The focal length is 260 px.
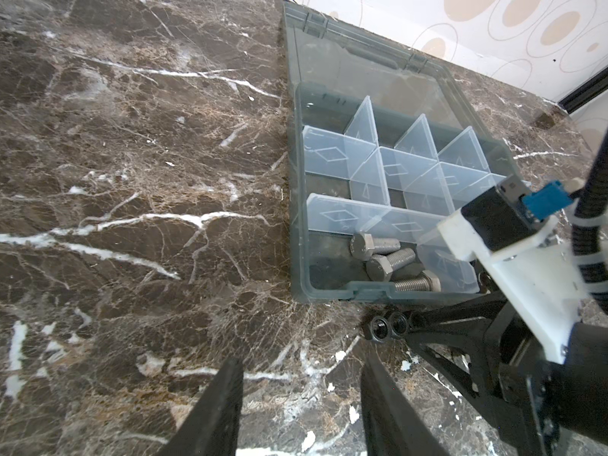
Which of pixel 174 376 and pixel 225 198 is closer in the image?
pixel 174 376

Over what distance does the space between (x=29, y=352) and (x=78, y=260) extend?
55 millimetres

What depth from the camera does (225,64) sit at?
11.79 inches

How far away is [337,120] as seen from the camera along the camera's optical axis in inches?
11.27

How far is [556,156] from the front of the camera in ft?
1.636

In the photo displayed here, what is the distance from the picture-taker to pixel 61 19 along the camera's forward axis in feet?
0.815

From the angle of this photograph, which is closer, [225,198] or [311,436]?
[311,436]

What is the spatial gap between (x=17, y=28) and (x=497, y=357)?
1.486ft

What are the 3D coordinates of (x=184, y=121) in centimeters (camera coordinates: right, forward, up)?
(-11.7, 25.0, 9.7)

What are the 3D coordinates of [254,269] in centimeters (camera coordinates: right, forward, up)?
(-4.2, 21.6, -3.2)

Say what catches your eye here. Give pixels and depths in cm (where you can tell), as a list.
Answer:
- grey box (297,198)
- brown marble table (97,198): 19.7 cm

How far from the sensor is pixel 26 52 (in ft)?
0.733

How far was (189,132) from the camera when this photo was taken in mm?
247

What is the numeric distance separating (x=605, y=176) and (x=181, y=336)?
24.5 cm

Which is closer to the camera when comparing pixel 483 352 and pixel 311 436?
pixel 483 352

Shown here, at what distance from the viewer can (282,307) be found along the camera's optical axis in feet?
0.695

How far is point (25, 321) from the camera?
156 mm

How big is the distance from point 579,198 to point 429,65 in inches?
16.49
